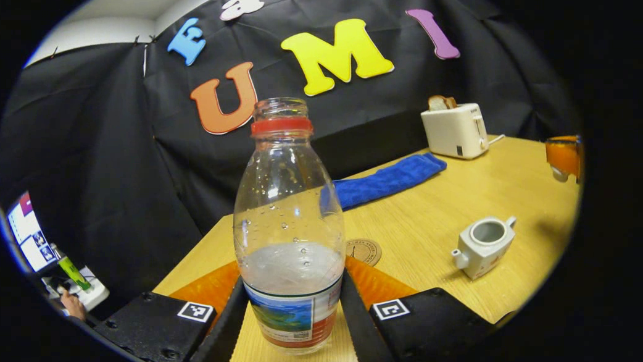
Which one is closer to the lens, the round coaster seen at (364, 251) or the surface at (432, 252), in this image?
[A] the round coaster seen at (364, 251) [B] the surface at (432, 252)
B
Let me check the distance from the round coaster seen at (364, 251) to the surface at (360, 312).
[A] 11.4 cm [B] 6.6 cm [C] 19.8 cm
C
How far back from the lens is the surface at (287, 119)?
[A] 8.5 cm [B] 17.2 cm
A
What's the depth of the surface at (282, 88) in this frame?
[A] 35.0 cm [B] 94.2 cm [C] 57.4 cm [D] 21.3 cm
C
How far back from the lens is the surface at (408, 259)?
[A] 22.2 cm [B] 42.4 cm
A
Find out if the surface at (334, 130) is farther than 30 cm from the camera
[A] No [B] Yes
B
